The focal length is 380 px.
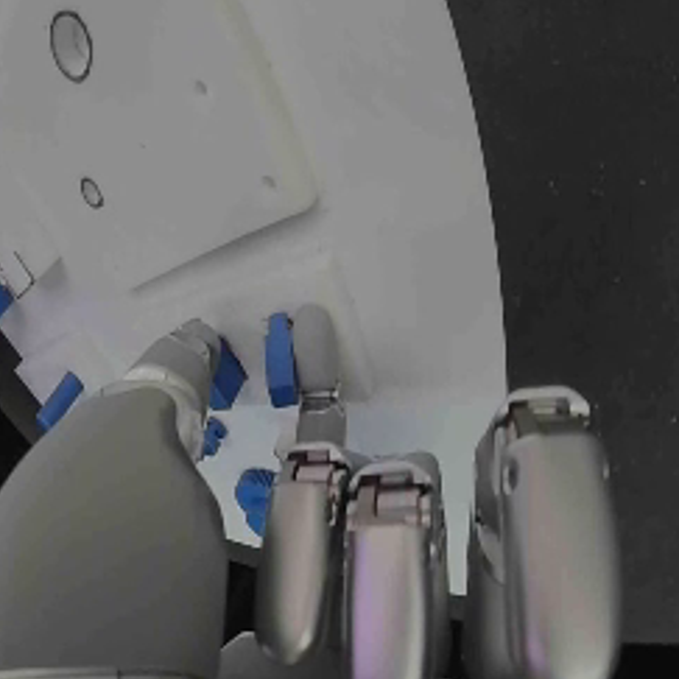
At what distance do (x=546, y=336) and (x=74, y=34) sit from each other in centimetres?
18.3

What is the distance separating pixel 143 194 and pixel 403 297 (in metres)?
0.099

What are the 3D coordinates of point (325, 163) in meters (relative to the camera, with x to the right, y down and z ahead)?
(-0.003, -0.043, 0.113)

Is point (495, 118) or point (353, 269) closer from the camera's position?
point (495, 118)

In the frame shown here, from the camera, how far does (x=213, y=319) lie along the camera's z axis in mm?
153

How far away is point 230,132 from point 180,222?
0.124 feet

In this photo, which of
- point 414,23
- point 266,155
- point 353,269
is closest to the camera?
point 414,23

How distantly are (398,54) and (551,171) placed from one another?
0.049m

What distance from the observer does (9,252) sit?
0.151 metres

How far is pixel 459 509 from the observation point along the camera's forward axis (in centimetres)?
18.4

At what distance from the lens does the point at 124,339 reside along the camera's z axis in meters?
0.197

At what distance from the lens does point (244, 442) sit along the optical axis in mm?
216

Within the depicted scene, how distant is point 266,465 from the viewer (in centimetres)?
22.1

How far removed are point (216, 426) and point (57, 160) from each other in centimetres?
14.1

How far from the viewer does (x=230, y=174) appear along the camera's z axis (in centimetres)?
11.5

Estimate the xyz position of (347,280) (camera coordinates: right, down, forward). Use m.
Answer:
(0.003, -0.016, 0.134)

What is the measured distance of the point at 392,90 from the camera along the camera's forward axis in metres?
0.098

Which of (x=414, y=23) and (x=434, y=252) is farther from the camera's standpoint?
(x=434, y=252)

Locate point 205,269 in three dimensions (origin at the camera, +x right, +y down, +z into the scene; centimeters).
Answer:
(-5.4, -2.4, 14.9)

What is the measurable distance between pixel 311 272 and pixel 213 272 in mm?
46

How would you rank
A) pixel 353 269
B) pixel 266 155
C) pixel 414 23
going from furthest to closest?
pixel 353 269 → pixel 266 155 → pixel 414 23

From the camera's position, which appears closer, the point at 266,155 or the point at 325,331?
the point at 266,155

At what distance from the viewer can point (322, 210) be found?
0.401 feet
